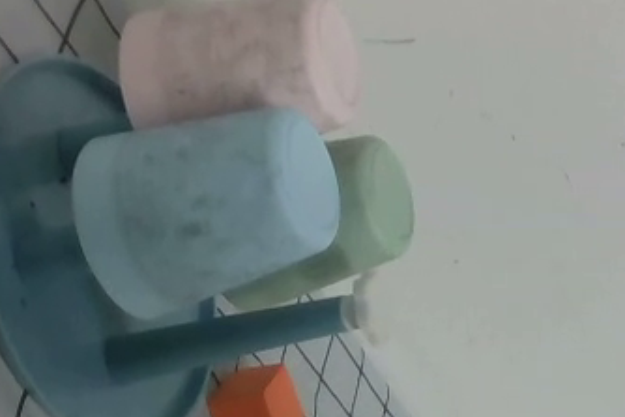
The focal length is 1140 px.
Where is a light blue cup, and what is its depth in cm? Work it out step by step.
Pixel: (193, 208)
Endpoints: (81, 243), (330, 160)
Size in pixels = sqrt((330 - 81)^2 + (243 - 160)^2) = 262 px
True size: about 9.6 cm
Depth = focal length * true size / size in pixels = 1140 * 9.6 / 262 = 41.8 cm
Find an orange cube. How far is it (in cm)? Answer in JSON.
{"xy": [255, 408], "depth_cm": 57.0}
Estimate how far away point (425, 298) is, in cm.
74.8
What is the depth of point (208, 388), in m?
0.578
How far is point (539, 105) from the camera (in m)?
0.629
